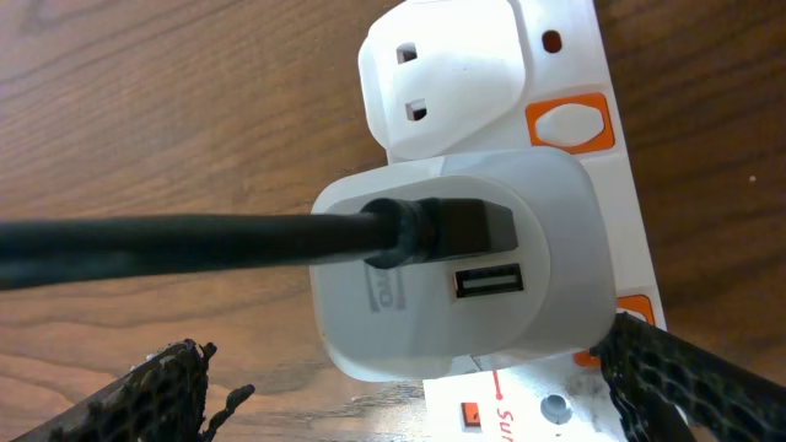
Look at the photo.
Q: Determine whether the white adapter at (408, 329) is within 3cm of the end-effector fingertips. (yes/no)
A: yes
